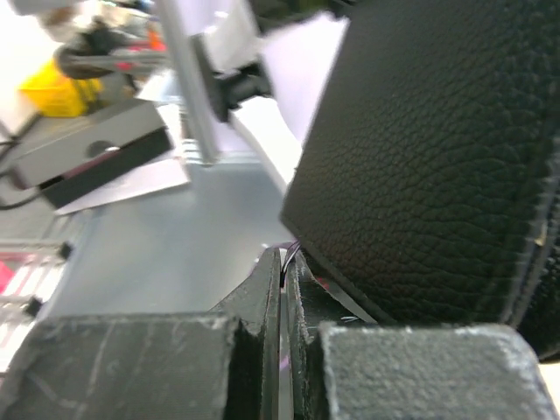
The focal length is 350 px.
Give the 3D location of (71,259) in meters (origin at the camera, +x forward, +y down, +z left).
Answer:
(0.622, 0.080, 0.394)

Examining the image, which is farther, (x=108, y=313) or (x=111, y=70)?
(x=111, y=70)

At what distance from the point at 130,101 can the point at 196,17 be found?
0.630 feet

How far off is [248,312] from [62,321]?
4.9 cm

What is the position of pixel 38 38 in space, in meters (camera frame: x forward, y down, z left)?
(2.201, -1.147, 1.605)

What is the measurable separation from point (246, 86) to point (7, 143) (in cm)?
217.9

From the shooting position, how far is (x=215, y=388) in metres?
0.032

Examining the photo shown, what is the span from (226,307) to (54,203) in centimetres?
64.6

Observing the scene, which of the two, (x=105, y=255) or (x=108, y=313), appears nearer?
(x=108, y=313)

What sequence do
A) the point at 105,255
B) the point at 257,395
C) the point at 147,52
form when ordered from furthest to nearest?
1. the point at 147,52
2. the point at 105,255
3. the point at 257,395

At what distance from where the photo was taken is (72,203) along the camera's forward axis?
2.194 ft

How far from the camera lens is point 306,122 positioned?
27.87 inches

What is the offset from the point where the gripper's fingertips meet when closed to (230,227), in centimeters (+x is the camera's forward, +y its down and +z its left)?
(48.9, 0.5, 10.3)

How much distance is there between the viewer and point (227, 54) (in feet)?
1.406

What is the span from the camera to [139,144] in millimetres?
611

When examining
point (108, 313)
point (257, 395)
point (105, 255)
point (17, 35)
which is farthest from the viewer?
point (17, 35)

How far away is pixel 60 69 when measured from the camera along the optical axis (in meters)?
1.281

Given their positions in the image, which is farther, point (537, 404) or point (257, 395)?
point (257, 395)

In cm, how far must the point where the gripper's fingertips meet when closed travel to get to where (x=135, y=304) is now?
48.8

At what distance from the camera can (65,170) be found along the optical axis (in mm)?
560

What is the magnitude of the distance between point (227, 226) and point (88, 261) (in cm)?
25.5

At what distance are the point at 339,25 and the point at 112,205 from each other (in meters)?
0.548

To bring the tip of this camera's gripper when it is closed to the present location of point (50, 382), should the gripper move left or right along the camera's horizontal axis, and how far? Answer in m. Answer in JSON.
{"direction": "left", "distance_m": 0.019}

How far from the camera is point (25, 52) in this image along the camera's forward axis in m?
2.135

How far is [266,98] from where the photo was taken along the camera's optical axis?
0.505 m

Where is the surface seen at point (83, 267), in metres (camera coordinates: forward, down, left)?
(0.608, 0.093, 0.363)

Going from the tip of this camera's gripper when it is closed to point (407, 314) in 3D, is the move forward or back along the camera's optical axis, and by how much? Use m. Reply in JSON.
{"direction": "back", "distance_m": 0.073}
